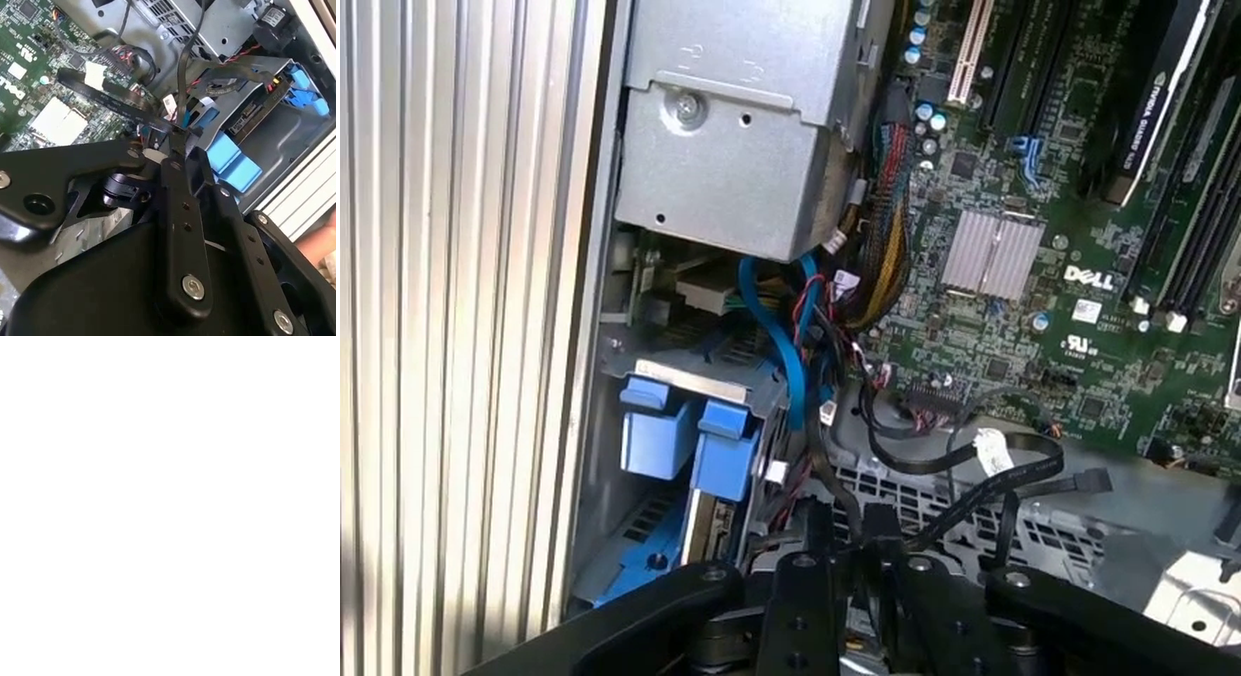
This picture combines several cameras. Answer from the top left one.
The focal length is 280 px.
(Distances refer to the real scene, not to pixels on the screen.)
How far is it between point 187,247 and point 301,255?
5.3 cm

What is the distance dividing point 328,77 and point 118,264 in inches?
8.24

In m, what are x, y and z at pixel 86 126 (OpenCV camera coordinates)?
(-0.092, -0.047, 0.314)

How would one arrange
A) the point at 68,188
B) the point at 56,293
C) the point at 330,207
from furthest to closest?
the point at 330,207 → the point at 68,188 → the point at 56,293

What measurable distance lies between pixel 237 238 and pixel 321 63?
0.577 ft

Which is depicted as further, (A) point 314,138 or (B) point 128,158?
(A) point 314,138

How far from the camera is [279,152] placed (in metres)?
0.253

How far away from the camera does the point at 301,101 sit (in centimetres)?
24.1

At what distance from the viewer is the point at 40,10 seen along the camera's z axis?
26.2 centimetres

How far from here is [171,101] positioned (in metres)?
0.278

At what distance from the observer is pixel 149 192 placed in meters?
0.110

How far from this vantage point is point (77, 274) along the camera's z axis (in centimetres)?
6.3

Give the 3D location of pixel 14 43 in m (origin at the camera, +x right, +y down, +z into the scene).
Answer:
(-0.148, -0.120, 0.266)

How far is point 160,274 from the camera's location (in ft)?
0.223

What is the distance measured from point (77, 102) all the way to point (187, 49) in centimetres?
13.8

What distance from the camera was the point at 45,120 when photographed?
292mm

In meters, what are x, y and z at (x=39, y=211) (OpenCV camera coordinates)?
(-0.032, 0.011, 0.069)

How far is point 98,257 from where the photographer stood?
0.227 ft

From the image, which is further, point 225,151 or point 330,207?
point 330,207

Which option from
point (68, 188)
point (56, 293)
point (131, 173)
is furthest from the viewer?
point (131, 173)

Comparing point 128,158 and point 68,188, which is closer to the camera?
point 68,188

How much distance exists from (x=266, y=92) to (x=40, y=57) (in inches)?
8.64

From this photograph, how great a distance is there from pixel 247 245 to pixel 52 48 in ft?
0.905
